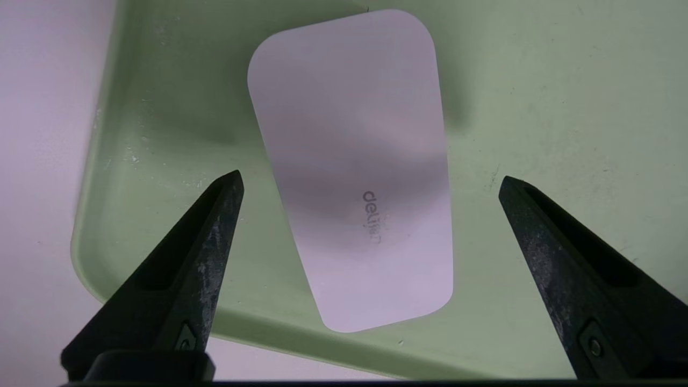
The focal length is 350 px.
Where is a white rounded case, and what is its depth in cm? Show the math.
Position in the image: (349, 162)
Edge pixels: (278, 190), (446, 153)
Span in the image = √((446 − 278)² + (190 − 153)²) = 172 px
Physical span ≈ 6.1 cm
Depth = focal length × physical span / span in the image = 350 × 6.1 / 172 = 12.4 cm
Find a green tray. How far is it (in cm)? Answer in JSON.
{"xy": [537, 108], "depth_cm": 15.2}
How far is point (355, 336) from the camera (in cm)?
19.7
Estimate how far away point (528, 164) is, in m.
0.163
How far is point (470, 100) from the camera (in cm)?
14.6
